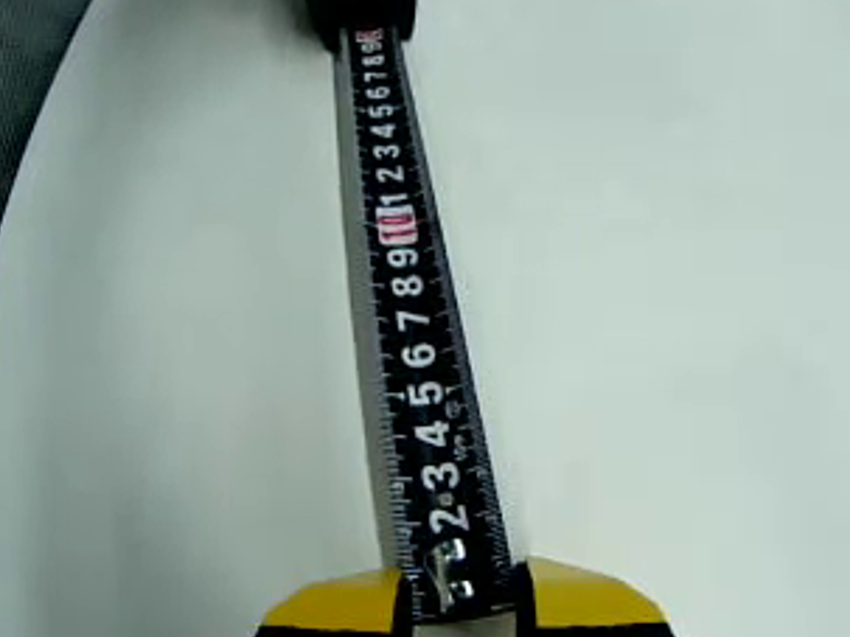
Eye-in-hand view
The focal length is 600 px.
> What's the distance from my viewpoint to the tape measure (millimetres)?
137 mm
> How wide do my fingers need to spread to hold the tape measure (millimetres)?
23 mm
